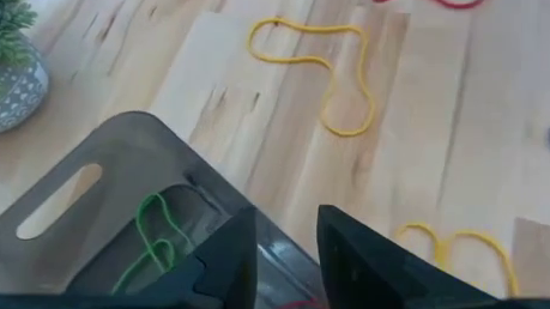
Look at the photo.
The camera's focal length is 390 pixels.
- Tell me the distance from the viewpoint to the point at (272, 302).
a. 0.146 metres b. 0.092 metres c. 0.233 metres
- c
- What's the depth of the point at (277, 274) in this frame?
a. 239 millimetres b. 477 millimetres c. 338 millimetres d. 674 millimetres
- a
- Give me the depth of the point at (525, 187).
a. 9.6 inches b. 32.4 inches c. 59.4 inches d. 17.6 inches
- a
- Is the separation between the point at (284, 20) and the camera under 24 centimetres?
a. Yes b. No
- b
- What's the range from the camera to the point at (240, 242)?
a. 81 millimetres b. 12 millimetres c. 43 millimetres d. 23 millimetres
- a
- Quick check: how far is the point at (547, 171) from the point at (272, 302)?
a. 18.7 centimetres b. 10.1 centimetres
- a
